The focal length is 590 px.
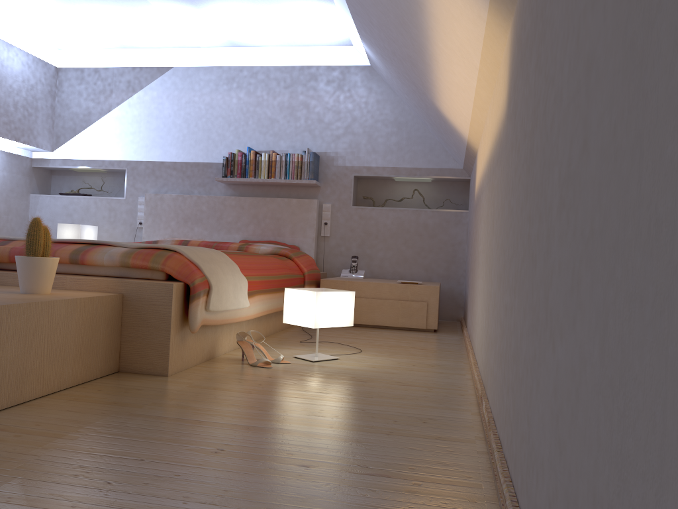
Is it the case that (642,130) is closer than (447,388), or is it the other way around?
(642,130)

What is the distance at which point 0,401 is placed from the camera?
1.68m

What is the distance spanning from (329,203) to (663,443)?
488cm

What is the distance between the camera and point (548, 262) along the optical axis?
0.92 m

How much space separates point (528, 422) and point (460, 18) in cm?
164

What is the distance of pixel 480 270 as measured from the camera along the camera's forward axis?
280 cm

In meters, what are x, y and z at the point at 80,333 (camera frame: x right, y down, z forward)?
(-0.90, 0.27, 2.04)

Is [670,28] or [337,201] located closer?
[670,28]

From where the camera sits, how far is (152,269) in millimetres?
2376

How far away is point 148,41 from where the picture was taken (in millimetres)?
5396

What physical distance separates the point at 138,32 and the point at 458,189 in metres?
3.17

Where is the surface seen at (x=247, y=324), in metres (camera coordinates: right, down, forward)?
(-0.49, 0.37, 3.14)

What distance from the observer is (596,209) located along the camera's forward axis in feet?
2.07

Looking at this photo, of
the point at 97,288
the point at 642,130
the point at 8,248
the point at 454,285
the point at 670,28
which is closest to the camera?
the point at 670,28

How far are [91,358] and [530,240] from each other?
165 cm

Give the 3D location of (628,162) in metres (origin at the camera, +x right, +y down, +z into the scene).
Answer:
(0.26, -0.08, 0.53)

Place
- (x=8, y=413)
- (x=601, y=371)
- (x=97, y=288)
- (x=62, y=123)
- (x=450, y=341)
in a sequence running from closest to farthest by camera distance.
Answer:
(x=601, y=371)
(x=8, y=413)
(x=97, y=288)
(x=450, y=341)
(x=62, y=123)

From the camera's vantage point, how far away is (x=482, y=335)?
2.41m

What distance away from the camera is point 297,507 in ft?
3.76

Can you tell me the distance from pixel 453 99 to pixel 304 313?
152 centimetres

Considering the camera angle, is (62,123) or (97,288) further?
(62,123)

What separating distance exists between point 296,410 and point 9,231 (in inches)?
189

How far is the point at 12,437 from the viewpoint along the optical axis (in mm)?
1468
